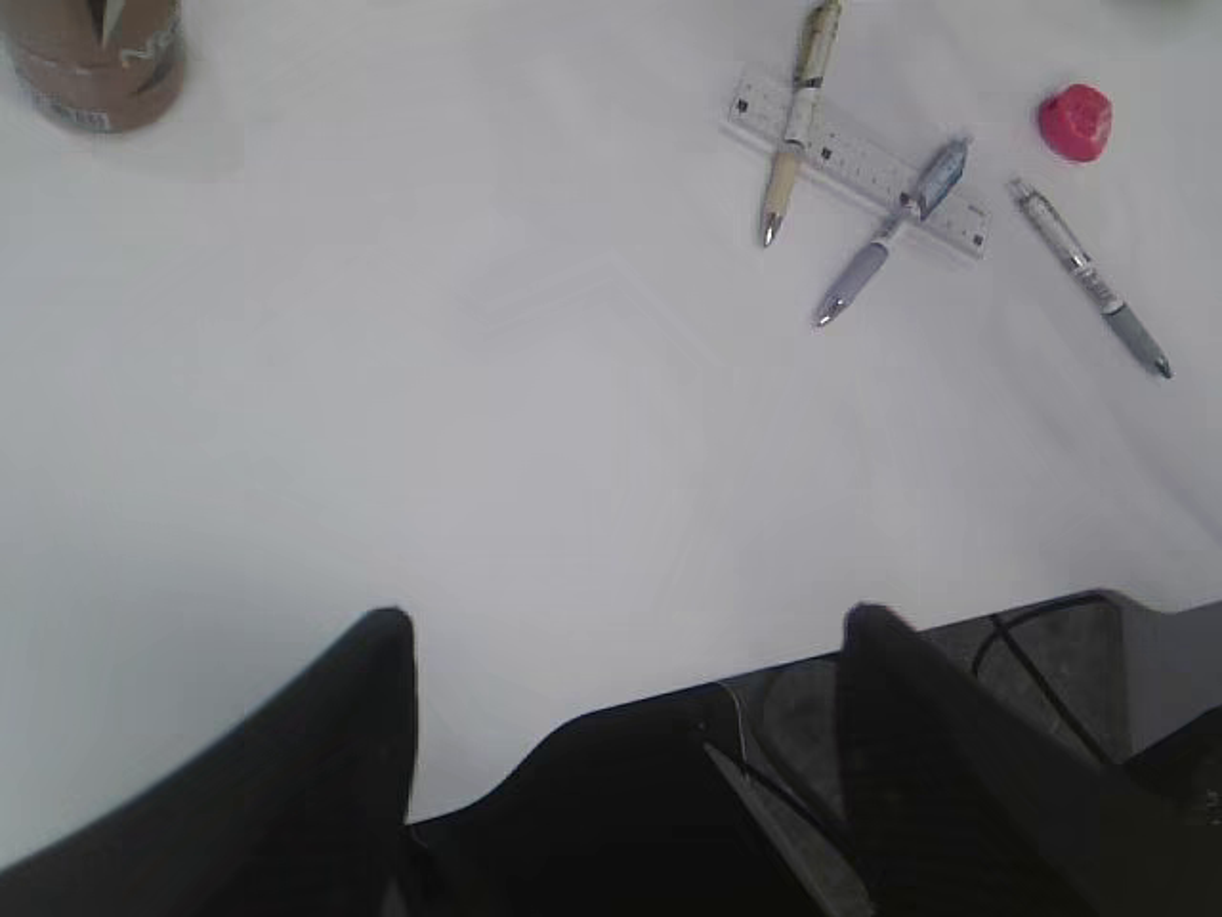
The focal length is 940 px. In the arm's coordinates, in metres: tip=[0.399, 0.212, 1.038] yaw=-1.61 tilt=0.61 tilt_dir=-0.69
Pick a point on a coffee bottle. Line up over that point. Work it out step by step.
Coffee bottle: pixel (100, 62)
Going straight down, the gripper lands at: (351, 572)
Gap right in the image ≈ -0.091 m
Gap up in the image ≈ 0.165 m
Image right, in the arm's axes = (cos(yaw), sin(yaw)) = (cos(-1.61), sin(-1.61)) = (-0.039, -0.999)
Image up, in the arm's axes = (-sin(yaw), cos(yaw)) = (0.999, -0.039)
Move = gap right × image right + gap up × image up = -0.091 × (-0.039, -0.999) + 0.165 × (0.999, -0.039) = (0.168, 0.084) m
Goal = tip + move = (0.399, 0.212) + (0.168, 0.084) = (0.567, 0.296) m
Length of the move = √(0.168² + 0.084²) = 0.188 m
Lined up to begin with (within 0.02 m)? 0.188 ≥ 0.02, so no
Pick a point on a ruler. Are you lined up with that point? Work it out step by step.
Ruler: pixel (846, 157)
Going straight down, the gripper lands at: (351, 572)
Gap right in the image ≈ 0.245 m
Gap up in the image ≈ 0.212 m
Image right, in the arm's axes = (cos(yaw), sin(yaw)) = (cos(-1.61), sin(-1.61)) = (-0.039, -0.999)
Image up, in the arm's axes = (-sin(yaw), cos(yaw)) = (0.999, -0.039)
Move = gap right × image right + gap up × image up = 0.245 × (-0.039, -0.999) + 0.212 × (0.999, -0.039) = (0.202, -0.253) m
Goal = tip + move = (0.399, 0.212) + (0.202, -0.253) = (0.601, -0.041) m
Length of the move = √(0.202² + (-0.253)²) = 0.324 m
Lined up (within 0.02 m)? 0.324 ≥ 0.02, so no
